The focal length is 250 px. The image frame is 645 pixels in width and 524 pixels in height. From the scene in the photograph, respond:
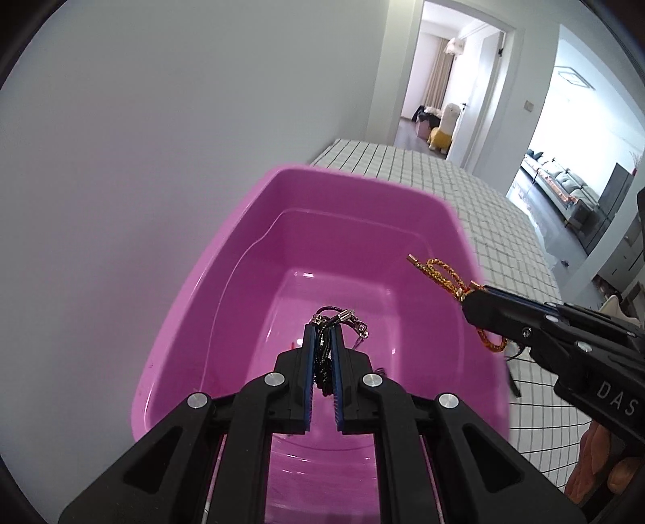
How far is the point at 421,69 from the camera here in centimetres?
368.5

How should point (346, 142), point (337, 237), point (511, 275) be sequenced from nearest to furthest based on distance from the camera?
point (337, 237)
point (511, 275)
point (346, 142)

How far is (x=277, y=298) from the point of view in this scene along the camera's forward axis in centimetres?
38.1

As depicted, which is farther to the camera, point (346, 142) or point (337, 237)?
point (346, 142)

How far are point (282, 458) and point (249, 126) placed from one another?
498mm

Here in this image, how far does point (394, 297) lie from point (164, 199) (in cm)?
37.6

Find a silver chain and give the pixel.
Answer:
[343,319]

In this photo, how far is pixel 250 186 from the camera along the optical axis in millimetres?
450

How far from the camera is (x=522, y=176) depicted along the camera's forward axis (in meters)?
3.804

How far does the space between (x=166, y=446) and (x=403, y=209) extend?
346 mm

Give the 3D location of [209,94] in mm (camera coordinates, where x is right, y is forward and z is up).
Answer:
(-149, 240, 230)

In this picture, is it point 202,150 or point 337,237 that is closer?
point 202,150

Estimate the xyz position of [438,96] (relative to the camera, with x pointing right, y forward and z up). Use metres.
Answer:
(2.507, 3.943, 3.763)

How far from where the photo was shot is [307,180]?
316 mm

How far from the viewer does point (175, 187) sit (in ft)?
0.855

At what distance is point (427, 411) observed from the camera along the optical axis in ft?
0.213

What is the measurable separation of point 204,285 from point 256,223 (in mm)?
112

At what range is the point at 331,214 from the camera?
13.66 inches

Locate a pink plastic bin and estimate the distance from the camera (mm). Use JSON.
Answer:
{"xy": [250, 226], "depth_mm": 248}
